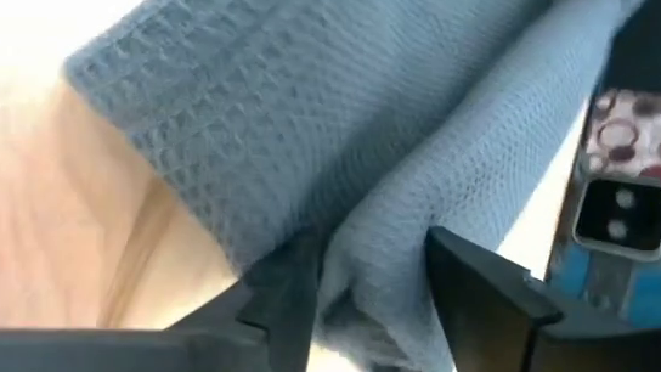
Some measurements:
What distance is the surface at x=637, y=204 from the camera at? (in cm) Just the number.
21.3
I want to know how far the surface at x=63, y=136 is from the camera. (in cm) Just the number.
7.8
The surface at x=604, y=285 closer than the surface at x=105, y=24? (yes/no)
No.
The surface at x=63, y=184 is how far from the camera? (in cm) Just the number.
7.9
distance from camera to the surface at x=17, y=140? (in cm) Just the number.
7.4
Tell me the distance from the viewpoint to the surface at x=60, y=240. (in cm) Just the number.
8.1
